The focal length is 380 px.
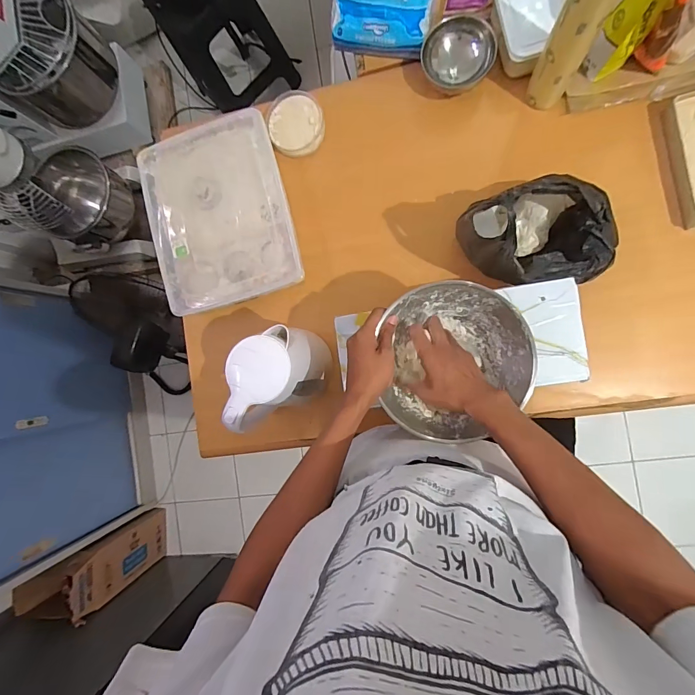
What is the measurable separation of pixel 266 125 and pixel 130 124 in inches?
36.31

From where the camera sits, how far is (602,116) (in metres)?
0.686

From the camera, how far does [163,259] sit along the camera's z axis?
739 mm

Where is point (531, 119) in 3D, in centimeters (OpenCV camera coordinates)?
(34.6, -43.0, 70.9)

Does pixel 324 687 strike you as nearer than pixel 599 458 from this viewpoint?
Yes

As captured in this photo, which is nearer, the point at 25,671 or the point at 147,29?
the point at 25,671

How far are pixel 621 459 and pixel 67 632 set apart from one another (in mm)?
1946

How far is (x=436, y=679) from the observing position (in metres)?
0.211

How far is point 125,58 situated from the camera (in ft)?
4.401

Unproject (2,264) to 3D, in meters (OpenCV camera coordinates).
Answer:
(-1.201, -0.291, 1.311)

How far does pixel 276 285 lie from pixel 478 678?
2.075 feet

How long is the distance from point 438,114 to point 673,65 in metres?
0.406

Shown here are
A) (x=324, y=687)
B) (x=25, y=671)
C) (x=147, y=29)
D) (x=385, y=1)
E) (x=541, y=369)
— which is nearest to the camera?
(x=324, y=687)

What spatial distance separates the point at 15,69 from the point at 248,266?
1.028 m

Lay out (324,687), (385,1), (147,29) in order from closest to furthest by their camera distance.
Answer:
(324,687) < (385,1) < (147,29)

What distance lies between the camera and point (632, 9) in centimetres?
56.2

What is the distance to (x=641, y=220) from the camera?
26.89 inches

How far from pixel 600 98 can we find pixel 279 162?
1.979ft

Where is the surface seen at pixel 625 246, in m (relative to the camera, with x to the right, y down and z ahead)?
(0.521, -0.190, 0.706)

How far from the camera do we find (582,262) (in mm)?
569

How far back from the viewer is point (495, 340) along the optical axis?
0.561 m

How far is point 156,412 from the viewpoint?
1574 mm

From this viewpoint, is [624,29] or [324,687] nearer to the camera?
[324,687]
